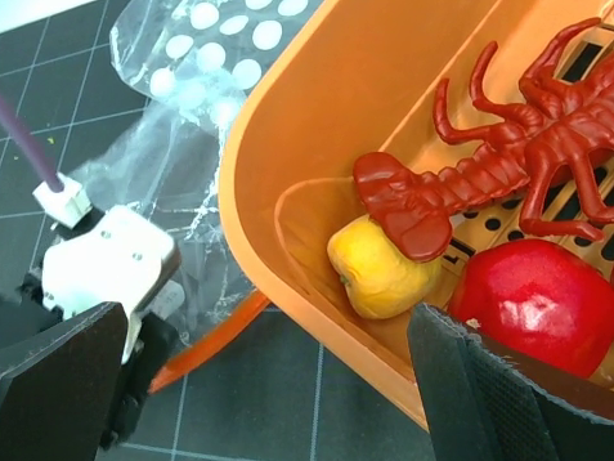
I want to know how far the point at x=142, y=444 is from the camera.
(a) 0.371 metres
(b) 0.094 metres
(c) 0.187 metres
(a) 0.371 metres
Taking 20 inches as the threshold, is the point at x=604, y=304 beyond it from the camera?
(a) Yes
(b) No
(b) No
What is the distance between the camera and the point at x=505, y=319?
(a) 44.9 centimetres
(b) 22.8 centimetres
(b) 22.8 centimetres
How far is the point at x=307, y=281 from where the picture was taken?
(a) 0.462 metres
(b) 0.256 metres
(b) 0.256 metres
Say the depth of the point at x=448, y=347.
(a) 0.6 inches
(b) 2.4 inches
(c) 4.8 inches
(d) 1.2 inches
(c) 4.8 inches
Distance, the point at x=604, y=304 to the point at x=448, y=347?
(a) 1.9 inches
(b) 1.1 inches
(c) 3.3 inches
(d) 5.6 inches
(d) 5.6 inches
